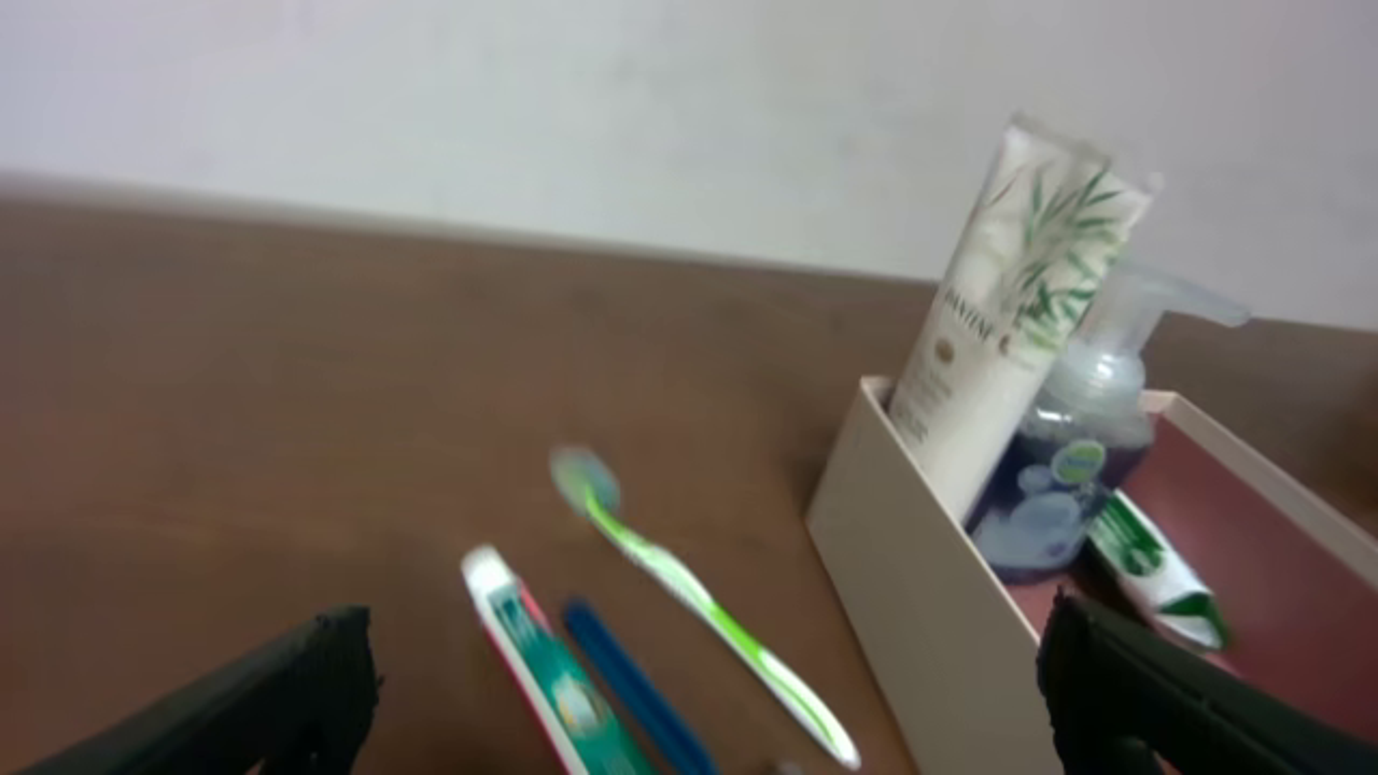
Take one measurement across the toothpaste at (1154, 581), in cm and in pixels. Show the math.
Physical size: about 2.8 cm
Opposite edges: (1133, 599), (1181, 559)
Size in the image = sqrt((1181 - 1133)^2 + (599 - 559)^2) = 62 px
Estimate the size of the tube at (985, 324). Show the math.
Physical size: about 12.5 cm
Opposite edges: (911, 453), (1088, 147)
Size in the image = sqrt((1088 - 911)^2 + (453 - 147)^2) = 354 px
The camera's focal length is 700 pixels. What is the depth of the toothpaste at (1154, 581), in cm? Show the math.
Distance = focal length * physical size / size in the image = 700 * 2.8 / 62 = 31.6 cm
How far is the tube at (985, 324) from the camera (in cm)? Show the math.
Distance = focal length * physical size / size in the image = 700 * 12.5 / 354 = 24.7 cm
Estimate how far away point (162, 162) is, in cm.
52.3
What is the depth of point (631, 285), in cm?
55.6
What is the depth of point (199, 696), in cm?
6.9
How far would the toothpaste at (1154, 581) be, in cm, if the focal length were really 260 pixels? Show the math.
Distance = focal length * physical size / size in the image = 260 * 2.8 / 62 = 11.7 cm
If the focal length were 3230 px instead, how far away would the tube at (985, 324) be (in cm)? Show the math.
Distance = focal length * physical size / size in the image = 3230 * 12.5 / 354 = 114.1 cm
